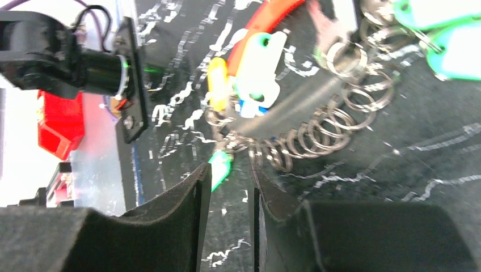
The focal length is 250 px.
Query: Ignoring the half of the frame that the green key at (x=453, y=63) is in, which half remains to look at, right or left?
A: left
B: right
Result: A
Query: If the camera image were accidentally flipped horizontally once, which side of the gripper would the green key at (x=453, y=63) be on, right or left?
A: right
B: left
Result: B
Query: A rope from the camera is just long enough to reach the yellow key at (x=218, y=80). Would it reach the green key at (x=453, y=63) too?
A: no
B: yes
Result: B
